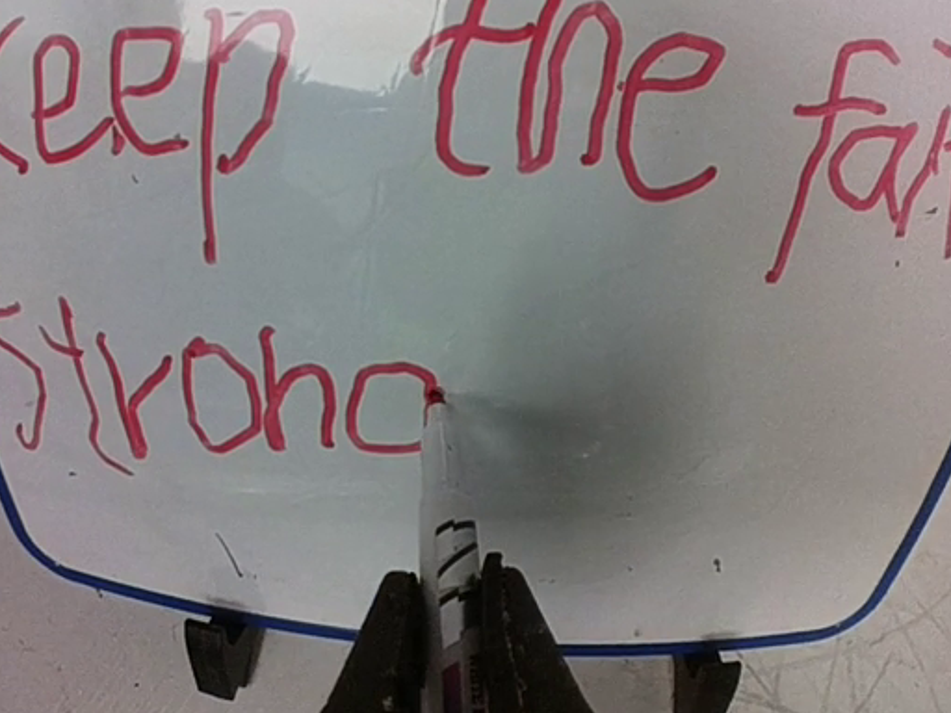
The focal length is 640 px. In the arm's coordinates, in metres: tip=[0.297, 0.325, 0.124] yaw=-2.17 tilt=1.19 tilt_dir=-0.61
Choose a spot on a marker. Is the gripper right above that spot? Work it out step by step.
Marker: at (439, 470)
Where the gripper would land: (461, 601)
Gap right in the picture ≈ -0.003 m
Gap up in the picture ≈ 0.028 m
Picture right, in the arm's axes = (cos(yaw), sin(yaw)) = (cos(-2.17), sin(-2.17)) = (-0.564, -0.826)
Picture up, in the arm's axes = (-sin(yaw), cos(yaw)) = (0.826, -0.564)
Move = gap right × picture right + gap up × picture up = -0.003 × (-0.564, -0.826) + 0.028 × (0.826, -0.564) = (0.025, -0.013) m
Goal = tip + move = (0.297, 0.325) + (0.025, -0.013) = (0.322, 0.312) m
Distance to move = √(0.025² + (-0.013)²) = 0.028 m
Lined up (within 0.02 m)? 0.028 ≥ 0.02, so no
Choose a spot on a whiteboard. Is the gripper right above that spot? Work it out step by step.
Whiteboard: at (649, 387)
Where the gripper would land: (461, 601)
Gap right in the picture ≈ 0.043 m
Gap up in the picture ≈ 0.049 m
Picture right, in the arm's axes = (cos(yaw), sin(yaw)) = (cos(-2.17), sin(-2.17)) = (-0.564, -0.826)
Picture up, in the arm's axes = (-sin(yaw), cos(yaw)) = (0.826, -0.564)
Move = gap right × picture right + gap up × picture up = 0.043 × (-0.564, -0.826) + 0.049 × (0.826, -0.564) = (0.016, -0.063) m
Goal = tip + move = (0.297, 0.325) + (0.016, -0.063) = (0.313, 0.262) m
Distance to move = √(0.016² + (-0.063)²) = 0.065 m
Lined up (within 0.02 m)? 0.065 ≥ 0.02, so no
